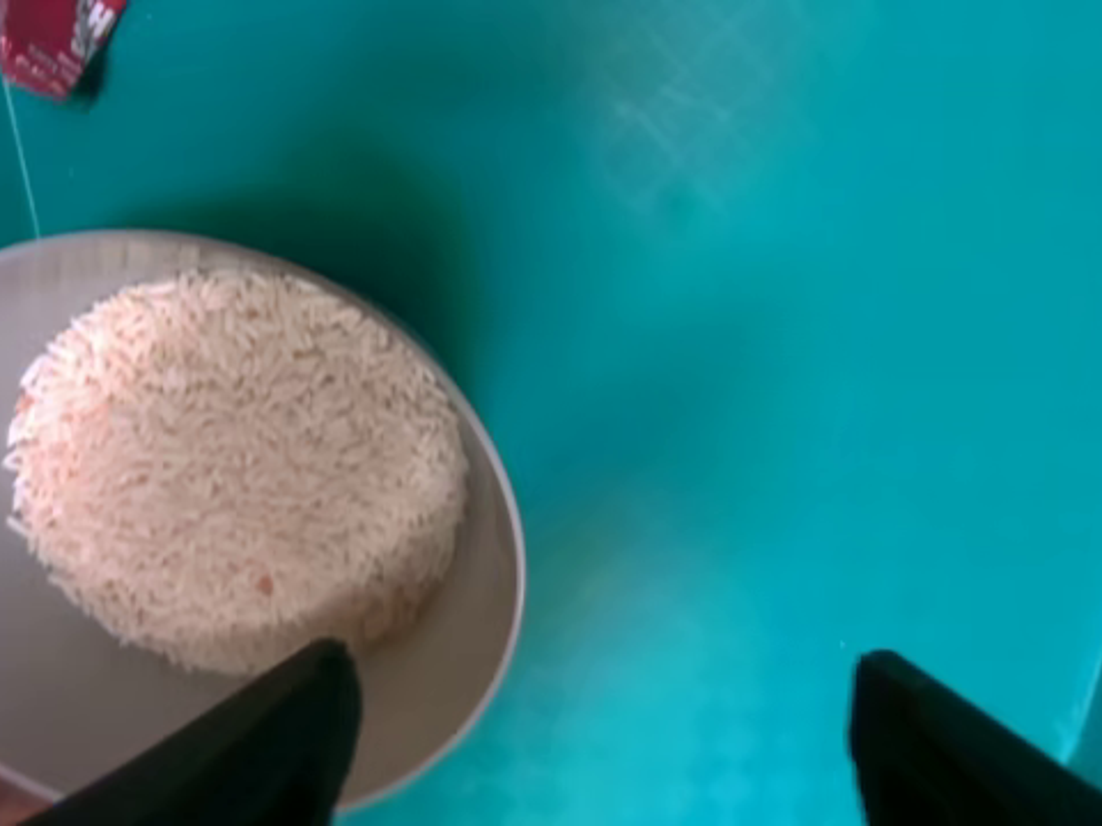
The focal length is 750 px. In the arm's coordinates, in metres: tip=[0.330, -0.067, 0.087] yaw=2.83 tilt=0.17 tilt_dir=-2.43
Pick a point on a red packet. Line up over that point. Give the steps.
Red packet: at (40, 42)
Going straight down, the gripper lands at: (568, 437)
Gap right in the picture ≈ -0.100 m
Gap up in the picture ≈ 0.085 m
Picture right, in the arm's axes = (cos(yaw), sin(yaw)) = (cos(2.83), sin(2.83)) = (-0.952, 0.307)
Picture up, in the arm's axes = (-sin(yaw), cos(yaw)) = (-0.307, -0.952)
Move = gap right × picture right + gap up × picture up = -0.100 × (-0.952, 0.307) + 0.085 × (-0.307, -0.952) = (0.069, -0.112) m
Target = tip + move = (0.330, -0.067) + (0.069, -0.112) = (0.399, -0.179) m
Length of the move = √(0.069² + (-0.112)²) = 0.132 m
Already lined up (within 0.02 m)? 0.132 ≥ 0.02, so no
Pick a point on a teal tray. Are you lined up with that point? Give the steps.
Teal tray: at (850, 267)
Going straight down, the gripper lands at: (568, 437)
Gap right in the picture ≈ 0.067 m
Gap up in the picture ≈ 0.041 m
Picture right, in the arm's axes = (cos(yaw), sin(yaw)) = (cos(2.83), sin(2.83)) = (-0.952, 0.307)
Picture up, in the arm's axes = (-sin(yaw), cos(yaw)) = (-0.307, -0.952)
Move = gap right × picture right + gap up × picture up = 0.067 × (-0.952, 0.307) + 0.041 × (-0.307, -0.952) = (-0.076, -0.018) m
Target = tip + move = (0.330, -0.067) + (-0.076, -0.018) = (0.254, -0.085) m
Length of the move = √((-0.076)² + (-0.018)²) = 0.078 m
Lined up (within 0.02 m)? 0.078 ≥ 0.02, so no
